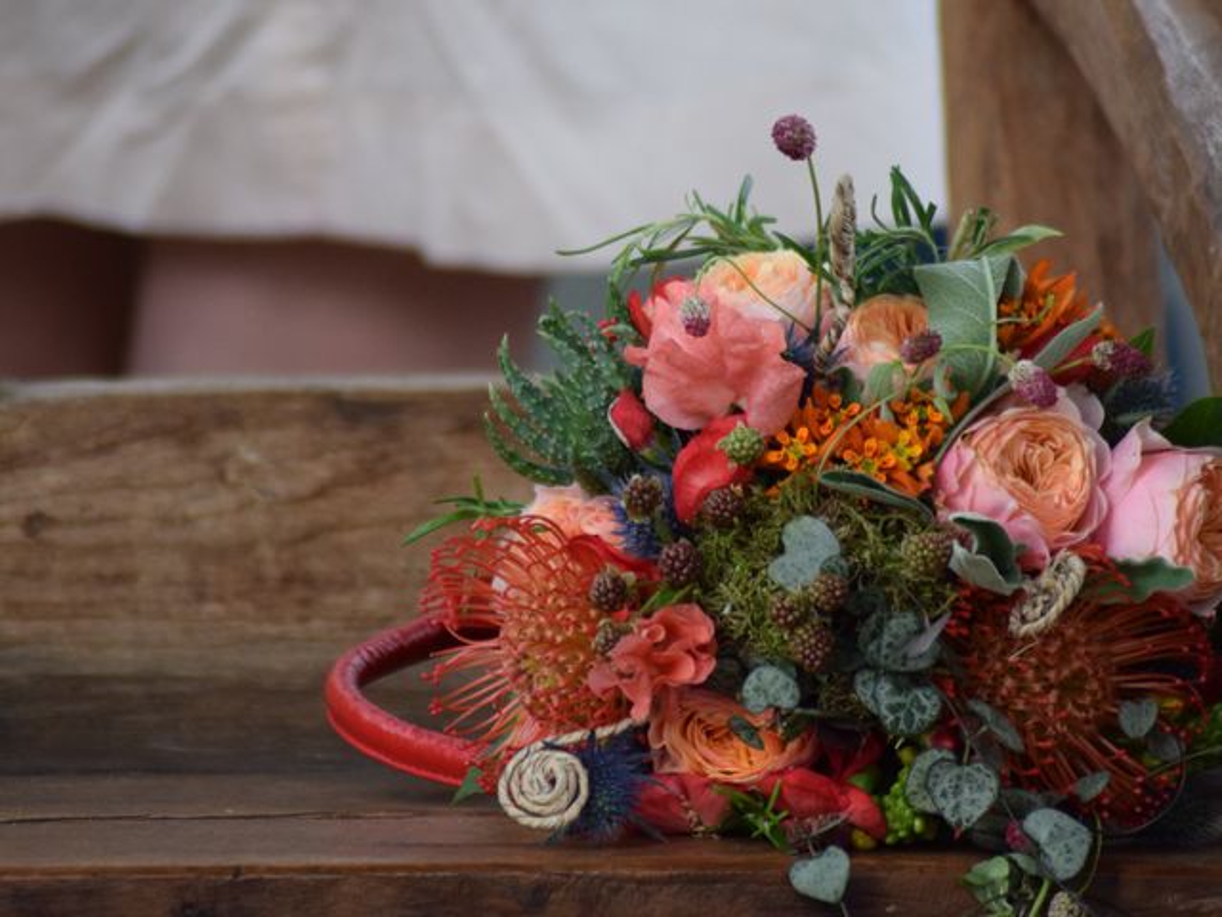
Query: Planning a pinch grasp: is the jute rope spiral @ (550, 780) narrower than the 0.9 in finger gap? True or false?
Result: False.
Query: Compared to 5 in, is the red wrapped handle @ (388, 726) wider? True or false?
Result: False.
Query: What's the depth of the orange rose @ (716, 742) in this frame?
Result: 40.9 in.
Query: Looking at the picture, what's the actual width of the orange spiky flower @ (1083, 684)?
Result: 4.2 in.
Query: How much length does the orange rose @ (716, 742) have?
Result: 2.5 in.
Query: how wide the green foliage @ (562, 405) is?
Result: 1.9 in.
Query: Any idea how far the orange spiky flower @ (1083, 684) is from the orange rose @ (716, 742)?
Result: 5.6 in.
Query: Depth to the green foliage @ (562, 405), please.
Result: 42.7 in.
